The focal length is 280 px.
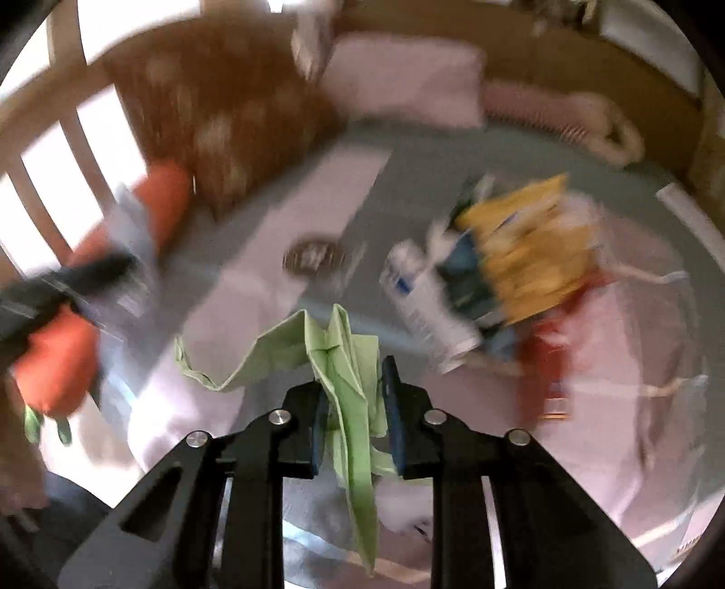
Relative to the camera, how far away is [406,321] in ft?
0.926

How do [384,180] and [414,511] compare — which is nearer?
[414,511]

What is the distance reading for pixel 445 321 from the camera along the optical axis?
9.12 inches

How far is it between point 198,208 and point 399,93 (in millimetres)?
583

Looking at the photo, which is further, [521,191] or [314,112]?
[314,112]

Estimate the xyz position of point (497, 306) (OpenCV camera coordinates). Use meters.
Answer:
(0.115, 0.010, 0.212)

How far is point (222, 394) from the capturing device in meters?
0.246

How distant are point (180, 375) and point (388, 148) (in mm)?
567

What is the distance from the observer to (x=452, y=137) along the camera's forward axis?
58.1 centimetres

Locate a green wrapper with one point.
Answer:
(344, 376)

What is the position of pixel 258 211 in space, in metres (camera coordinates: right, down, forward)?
(-0.169, -0.140, 0.437)

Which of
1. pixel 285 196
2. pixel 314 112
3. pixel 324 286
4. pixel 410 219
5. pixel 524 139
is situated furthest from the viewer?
pixel 524 139

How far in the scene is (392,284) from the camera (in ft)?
1.023

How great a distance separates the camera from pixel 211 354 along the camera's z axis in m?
0.275

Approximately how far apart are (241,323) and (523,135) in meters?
0.846

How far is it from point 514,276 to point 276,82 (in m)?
0.589

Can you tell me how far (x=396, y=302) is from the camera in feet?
0.980

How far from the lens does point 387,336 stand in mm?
274
